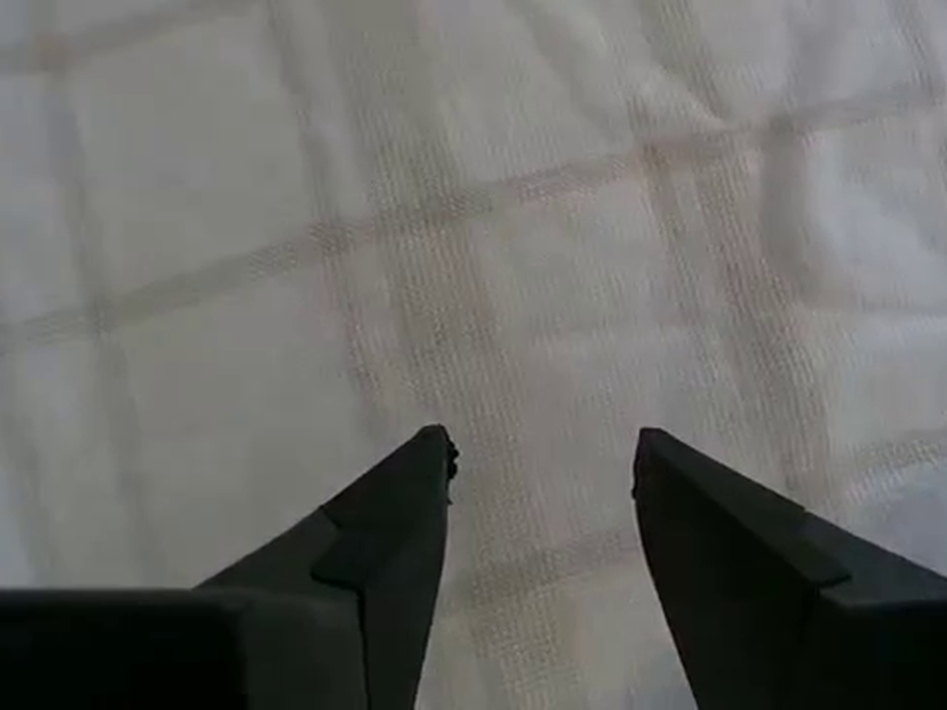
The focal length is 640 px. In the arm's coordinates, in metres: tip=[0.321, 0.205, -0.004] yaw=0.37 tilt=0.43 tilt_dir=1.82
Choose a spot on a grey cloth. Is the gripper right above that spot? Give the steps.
Grey cloth: pixel (279, 227)
Going straight down, the gripper lands at: (547, 454)
Error right in the image ≈ -0.056 m
Error up in the image ≈ 0.047 m
Image right, in the arm's axes = (cos(yaw), sin(yaw)) = (cos(0.37), sin(0.37)) = (0.932, 0.362)
Image up, in the arm's axes = (-sin(yaw), cos(yaw)) = (-0.362, 0.932)
Move = error right × image right + error up × image up = -0.056 × (0.932, 0.362) + 0.047 × (-0.362, 0.932) = (-0.069, 0.024) m
Goal = tip + move = (0.321, 0.205) + (-0.069, 0.024) = (0.252, 0.229) m
Distance to move = √((-0.069)² + 0.024²) = 0.073 m
Lined up (within 0.02 m)? 0.073 ≥ 0.02, so no
